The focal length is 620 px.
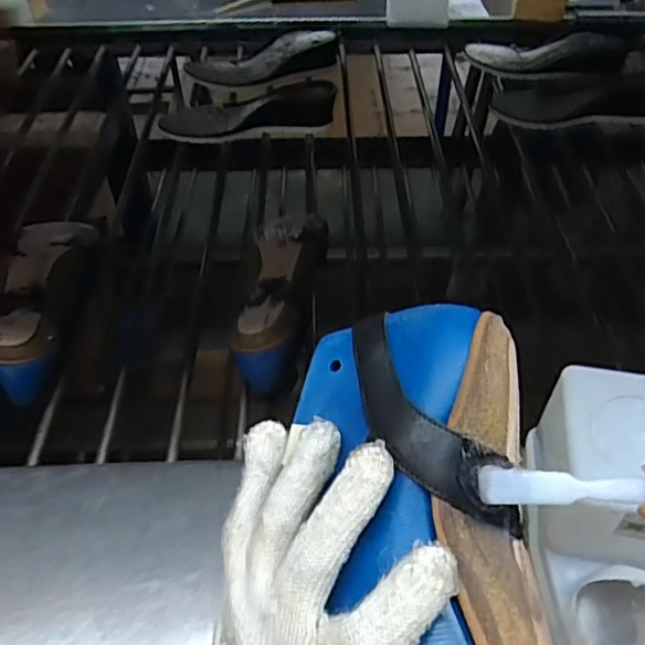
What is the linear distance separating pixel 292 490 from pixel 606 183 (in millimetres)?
898

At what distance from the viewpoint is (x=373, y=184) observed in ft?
4.36

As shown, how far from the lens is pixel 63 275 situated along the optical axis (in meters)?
0.68

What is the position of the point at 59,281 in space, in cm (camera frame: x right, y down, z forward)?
(-28.4, -4.5, 66.5)

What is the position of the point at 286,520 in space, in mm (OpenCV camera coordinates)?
(-15, 84, 261)

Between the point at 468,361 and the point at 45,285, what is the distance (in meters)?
0.52

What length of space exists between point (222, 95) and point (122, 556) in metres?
0.83

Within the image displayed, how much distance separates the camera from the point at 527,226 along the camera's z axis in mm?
1051

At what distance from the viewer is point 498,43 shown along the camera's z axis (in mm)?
1164

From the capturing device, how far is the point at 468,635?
225mm

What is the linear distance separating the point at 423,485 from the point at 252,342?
1.144 feet

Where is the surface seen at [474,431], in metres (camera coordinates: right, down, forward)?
(0.062, 0.045, 0.252)

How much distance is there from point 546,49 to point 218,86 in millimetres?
586

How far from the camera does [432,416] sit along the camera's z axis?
257 millimetres

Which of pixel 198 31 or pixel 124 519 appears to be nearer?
pixel 124 519

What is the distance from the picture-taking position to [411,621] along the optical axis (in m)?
0.22

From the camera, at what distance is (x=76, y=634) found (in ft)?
1.38

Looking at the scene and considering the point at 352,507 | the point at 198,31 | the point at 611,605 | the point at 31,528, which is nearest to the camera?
the point at 352,507

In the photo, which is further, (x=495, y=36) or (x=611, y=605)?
(x=495, y=36)

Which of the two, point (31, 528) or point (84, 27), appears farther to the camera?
point (84, 27)

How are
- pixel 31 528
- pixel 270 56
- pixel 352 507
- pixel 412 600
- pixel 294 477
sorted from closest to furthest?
pixel 412 600 → pixel 352 507 → pixel 294 477 → pixel 31 528 → pixel 270 56

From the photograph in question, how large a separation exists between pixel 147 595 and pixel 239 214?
0.83 metres

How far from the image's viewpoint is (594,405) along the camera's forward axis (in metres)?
0.41
